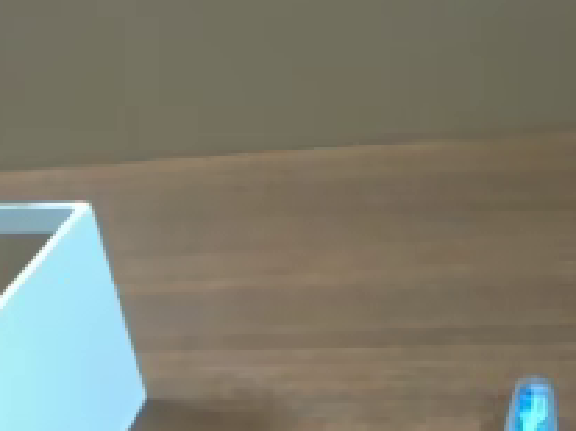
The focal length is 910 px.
Question: If you measured from the camera, would point (232,12) or point (34,304) be closer?
Answer: Point (34,304).

Question: how far away is point (457,196) from the camera in this shot
Answer: About 54.0cm.

Question: If you measured straight from point (232,12) to point (296,140) with a ruler, what would you get?
Answer: About 10.1cm.

Question: how far away is point (457,15) from the camera in this shot
Answer: About 57.1cm.

Question: Measure the straight-line distance from point (70,159) to point (26,76).
Answer: About 6.9cm.

Question: Guess how far point (70,159) is from the lens.
Answer: About 67.5cm.

